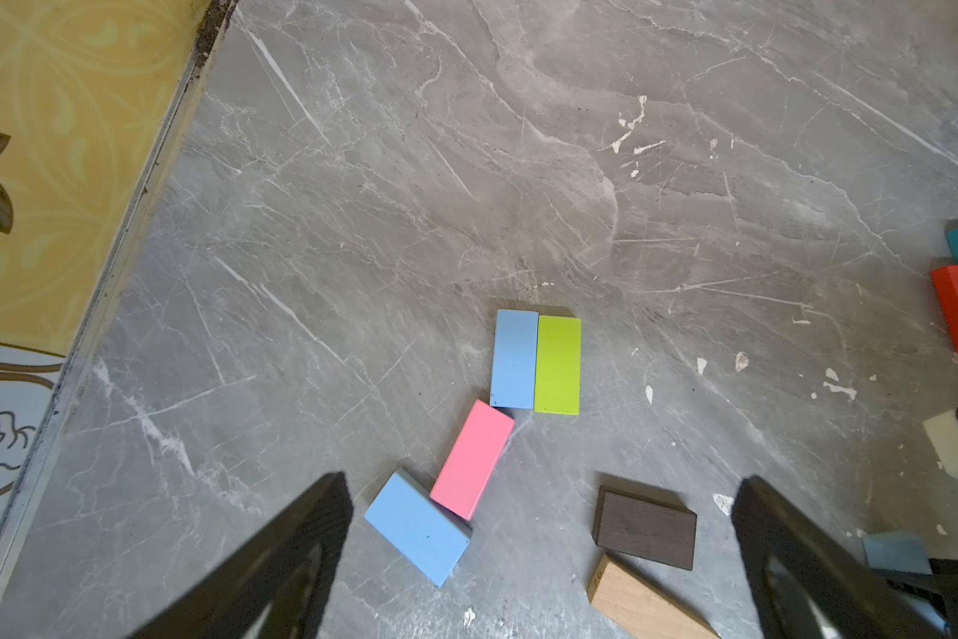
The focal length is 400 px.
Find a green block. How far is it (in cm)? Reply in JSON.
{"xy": [560, 332], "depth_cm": 27.3}
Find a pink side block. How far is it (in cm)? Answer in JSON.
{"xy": [458, 489], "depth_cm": 24.4}
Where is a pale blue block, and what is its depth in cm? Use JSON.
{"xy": [430, 536], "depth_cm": 23.6}
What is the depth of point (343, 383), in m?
0.272
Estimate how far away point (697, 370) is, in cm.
28.4
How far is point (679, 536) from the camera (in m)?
0.241
